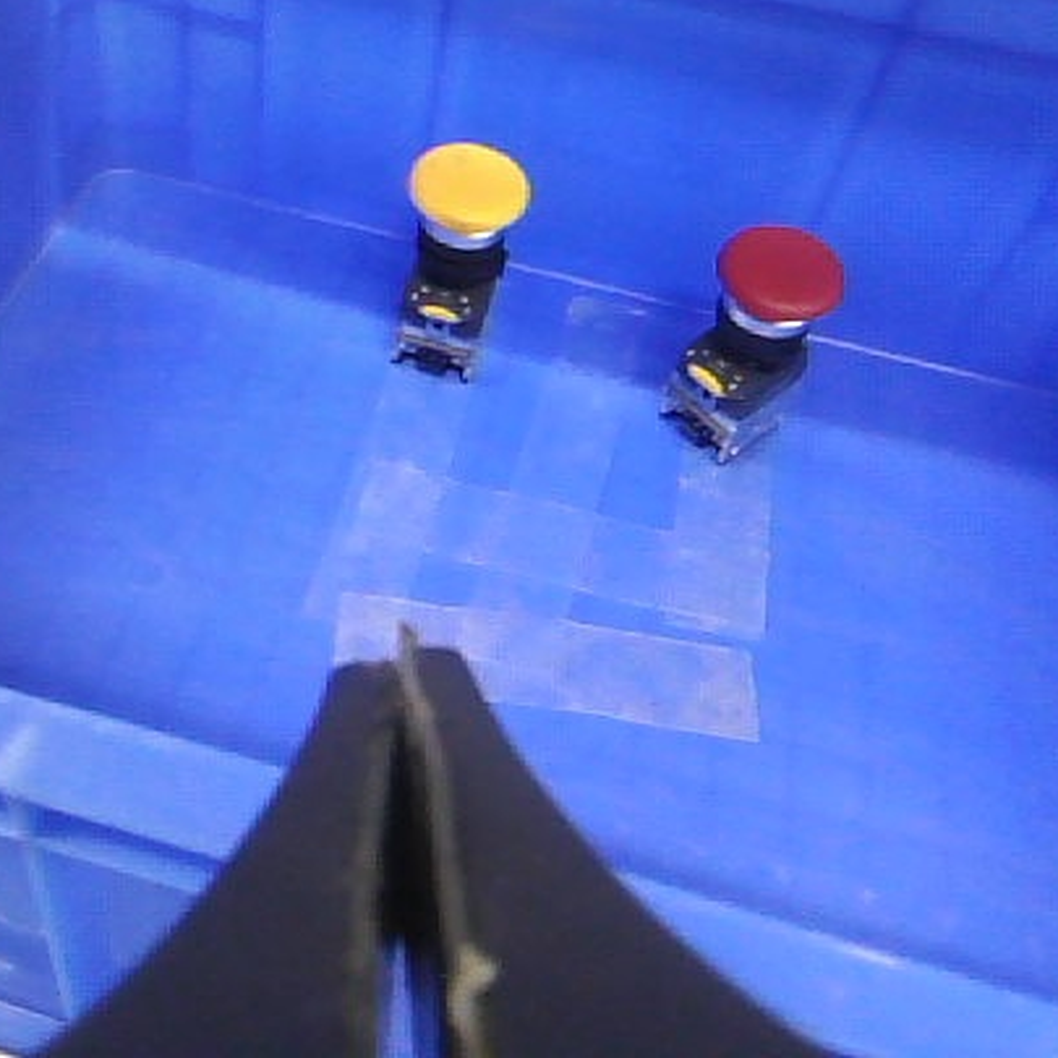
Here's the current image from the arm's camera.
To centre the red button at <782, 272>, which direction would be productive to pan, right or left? Right
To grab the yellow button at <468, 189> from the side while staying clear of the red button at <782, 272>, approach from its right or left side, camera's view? Left
